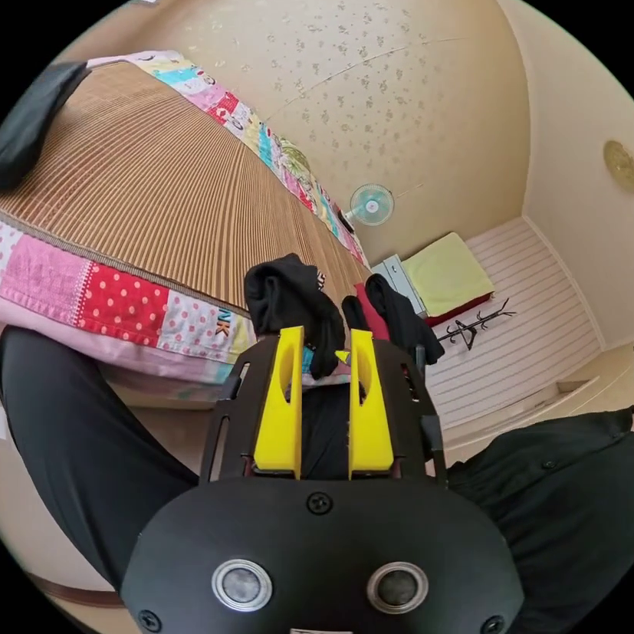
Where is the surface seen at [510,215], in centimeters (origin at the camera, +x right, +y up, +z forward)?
(338.9, 193.5, 268.8)

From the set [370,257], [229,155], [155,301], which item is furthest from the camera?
[370,257]

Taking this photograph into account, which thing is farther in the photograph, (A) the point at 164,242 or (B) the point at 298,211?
(B) the point at 298,211

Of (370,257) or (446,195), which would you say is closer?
(446,195)

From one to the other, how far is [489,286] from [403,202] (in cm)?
169.1

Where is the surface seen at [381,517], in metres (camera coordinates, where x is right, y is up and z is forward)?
(0.016, -0.050, 0.038)

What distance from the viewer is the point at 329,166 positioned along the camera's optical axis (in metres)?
2.04

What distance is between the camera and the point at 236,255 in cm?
55.0

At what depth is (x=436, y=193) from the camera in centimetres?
242.1

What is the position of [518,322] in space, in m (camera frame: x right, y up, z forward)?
(2.978, -0.006, 2.358)

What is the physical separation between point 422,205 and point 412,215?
0.20 metres

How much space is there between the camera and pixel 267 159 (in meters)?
1.18

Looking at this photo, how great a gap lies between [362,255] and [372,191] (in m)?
0.72

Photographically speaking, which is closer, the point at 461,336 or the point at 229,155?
the point at 229,155

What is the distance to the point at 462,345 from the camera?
2763 millimetres

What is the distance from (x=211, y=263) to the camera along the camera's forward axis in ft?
1.50

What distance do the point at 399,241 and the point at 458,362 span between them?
204.9cm

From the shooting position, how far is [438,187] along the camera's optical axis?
2339mm

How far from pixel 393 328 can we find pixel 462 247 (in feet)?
9.54

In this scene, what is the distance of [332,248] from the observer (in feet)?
4.63

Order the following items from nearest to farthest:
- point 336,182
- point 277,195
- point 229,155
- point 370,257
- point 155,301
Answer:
1. point 155,301
2. point 229,155
3. point 277,195
4. point 336,182
5. point 370,257

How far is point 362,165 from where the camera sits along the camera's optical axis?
205.9 cm

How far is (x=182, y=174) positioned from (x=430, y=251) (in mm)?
3478
